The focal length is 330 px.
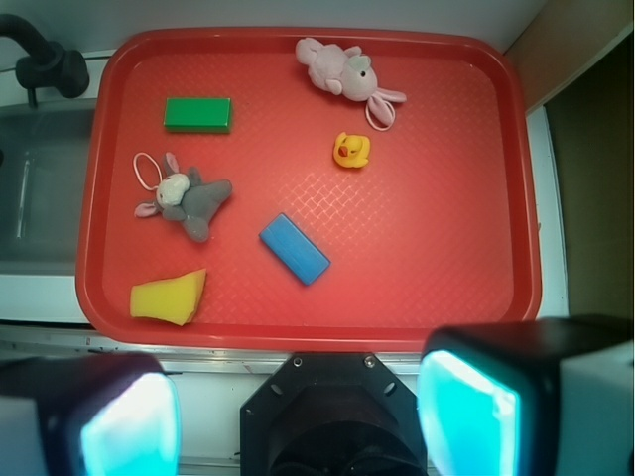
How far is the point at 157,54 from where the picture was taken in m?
0.312

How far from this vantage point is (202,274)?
0.908 ft

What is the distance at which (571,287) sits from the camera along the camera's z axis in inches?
11.53

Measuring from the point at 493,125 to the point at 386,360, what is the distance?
24.4 cm

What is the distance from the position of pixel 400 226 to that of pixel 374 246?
0.098 feet

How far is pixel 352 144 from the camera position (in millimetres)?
289

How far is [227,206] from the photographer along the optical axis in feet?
0.963

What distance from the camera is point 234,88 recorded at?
1.009 ft

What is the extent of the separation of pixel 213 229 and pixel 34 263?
18.2 centimetres

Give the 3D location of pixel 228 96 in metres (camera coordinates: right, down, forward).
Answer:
(-0.069, -0.139, 0.306)

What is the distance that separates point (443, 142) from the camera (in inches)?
11.96

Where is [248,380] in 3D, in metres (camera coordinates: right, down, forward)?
(-0.046, 0.119, 0.280)

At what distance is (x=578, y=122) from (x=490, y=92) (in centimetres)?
8.5

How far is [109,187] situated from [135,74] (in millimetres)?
117

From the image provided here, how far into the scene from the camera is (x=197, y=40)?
303mm

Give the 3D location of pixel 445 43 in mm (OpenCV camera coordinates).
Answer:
(140, -193, 303)

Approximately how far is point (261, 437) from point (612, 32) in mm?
403

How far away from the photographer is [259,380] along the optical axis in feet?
0.920
